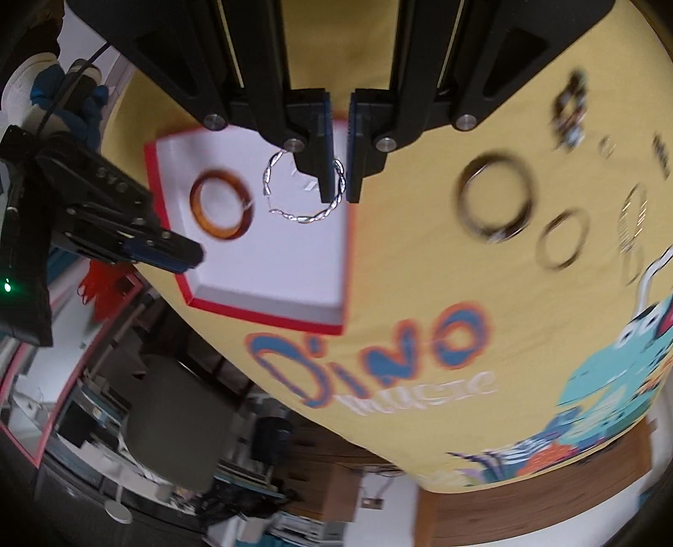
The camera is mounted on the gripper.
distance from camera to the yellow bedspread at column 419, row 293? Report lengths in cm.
26.3 centimetres.
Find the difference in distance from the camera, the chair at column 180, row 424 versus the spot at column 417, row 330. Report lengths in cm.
34.6 centimetres.
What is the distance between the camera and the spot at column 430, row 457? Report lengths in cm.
68.3 centimetres.
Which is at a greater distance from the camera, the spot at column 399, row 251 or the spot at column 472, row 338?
The spot at column 472, row 338.
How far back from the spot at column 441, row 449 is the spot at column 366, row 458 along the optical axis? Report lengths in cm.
58.9 centimetres.
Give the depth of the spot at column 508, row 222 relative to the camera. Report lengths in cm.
19.6 centimetres.
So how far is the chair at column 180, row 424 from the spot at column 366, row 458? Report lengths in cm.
108.1 centimetres.
